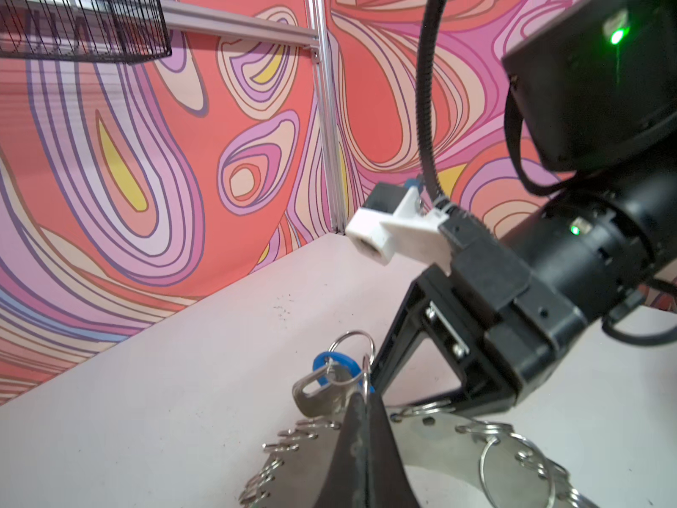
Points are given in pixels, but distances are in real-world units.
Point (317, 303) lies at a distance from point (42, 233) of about 40.9 cm.
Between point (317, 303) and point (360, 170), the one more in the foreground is point (317, 303).
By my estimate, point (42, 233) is 45.0 cm from the camera.
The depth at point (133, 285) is 53.8 cm.
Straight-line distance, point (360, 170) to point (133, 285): 54.5 cm.
